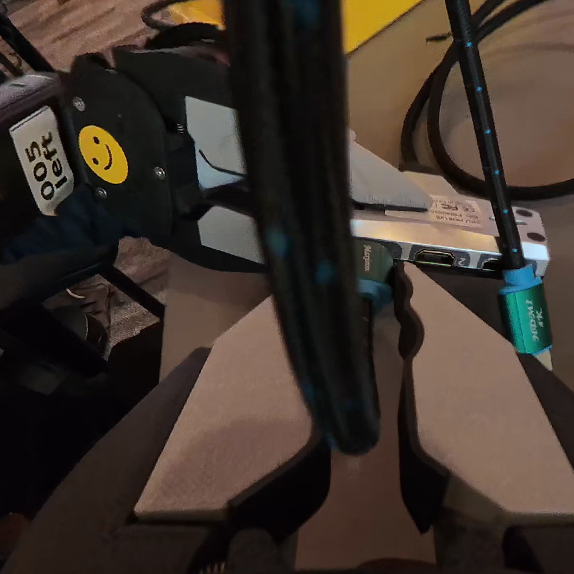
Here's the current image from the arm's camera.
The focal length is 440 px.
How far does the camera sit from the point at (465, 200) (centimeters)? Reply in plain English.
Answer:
Approximately 17 centimeters.
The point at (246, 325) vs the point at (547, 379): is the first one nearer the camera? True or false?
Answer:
false
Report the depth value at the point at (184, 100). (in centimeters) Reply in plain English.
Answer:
Depth: 18 centimeters.
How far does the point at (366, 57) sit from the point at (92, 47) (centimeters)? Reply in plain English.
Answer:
That's roughly 380 centimeters.
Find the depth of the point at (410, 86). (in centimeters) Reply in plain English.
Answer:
Roughly 31 centimeters from the viewpoint.
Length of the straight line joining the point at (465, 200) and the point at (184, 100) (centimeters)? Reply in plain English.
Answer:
I'd say 12 centimeters.
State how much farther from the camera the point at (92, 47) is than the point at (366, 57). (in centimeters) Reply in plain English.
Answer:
319 centimeters behind.
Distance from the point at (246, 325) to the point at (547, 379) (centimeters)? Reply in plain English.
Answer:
Close to 7 centimeters.
